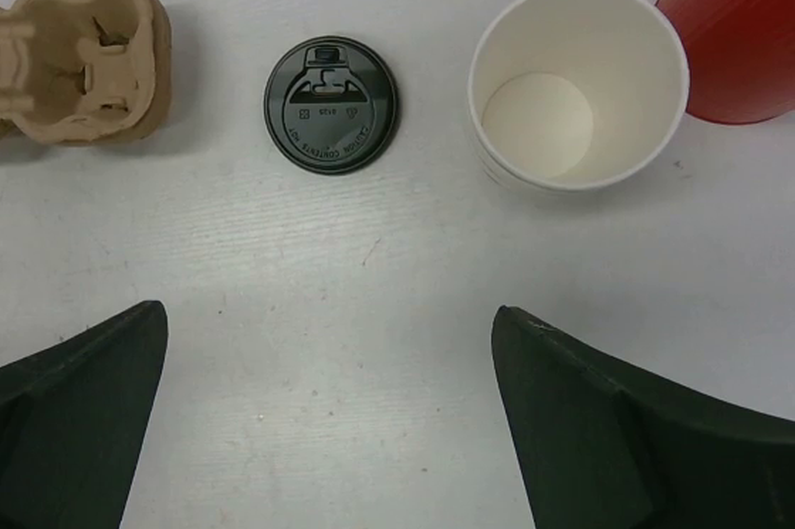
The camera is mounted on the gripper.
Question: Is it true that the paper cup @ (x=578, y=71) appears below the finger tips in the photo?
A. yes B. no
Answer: B. no

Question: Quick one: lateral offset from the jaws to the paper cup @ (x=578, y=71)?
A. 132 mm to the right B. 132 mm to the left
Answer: A. 132 mm to the right

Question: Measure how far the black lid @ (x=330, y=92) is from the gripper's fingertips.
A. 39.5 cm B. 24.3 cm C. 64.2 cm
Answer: B. 24.3 cm

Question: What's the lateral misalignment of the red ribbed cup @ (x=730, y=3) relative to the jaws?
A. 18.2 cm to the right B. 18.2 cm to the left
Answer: A. 18.2 cm to the right

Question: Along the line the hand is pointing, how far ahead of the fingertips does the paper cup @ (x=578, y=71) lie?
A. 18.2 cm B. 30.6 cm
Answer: A. 18.2 cm

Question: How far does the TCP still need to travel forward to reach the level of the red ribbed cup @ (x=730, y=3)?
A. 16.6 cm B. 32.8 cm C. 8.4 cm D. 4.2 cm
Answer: A. 16.6 cm

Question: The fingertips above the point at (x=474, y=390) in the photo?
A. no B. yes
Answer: B. yes

